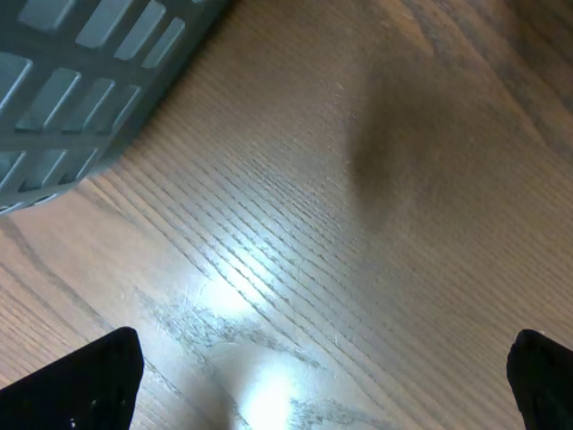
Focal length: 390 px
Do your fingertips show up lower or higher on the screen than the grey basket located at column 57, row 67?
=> lower
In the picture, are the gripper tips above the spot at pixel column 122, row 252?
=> no
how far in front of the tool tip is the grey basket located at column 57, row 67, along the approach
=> 6.2 cm
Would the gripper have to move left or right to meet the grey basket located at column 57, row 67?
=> left
